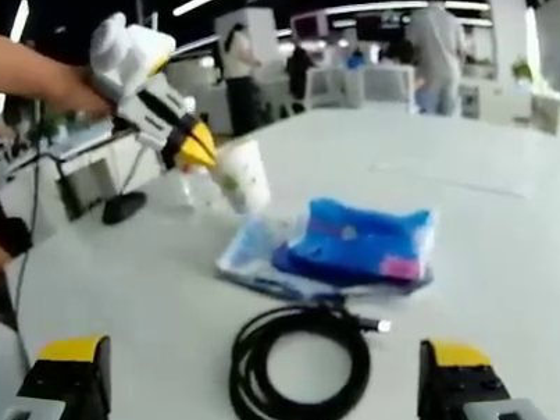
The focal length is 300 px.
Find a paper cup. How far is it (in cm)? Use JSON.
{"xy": [241, 178], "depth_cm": 35.7}
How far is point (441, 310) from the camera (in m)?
0.213
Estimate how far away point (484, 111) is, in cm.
219.0
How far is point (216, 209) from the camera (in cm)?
46.3
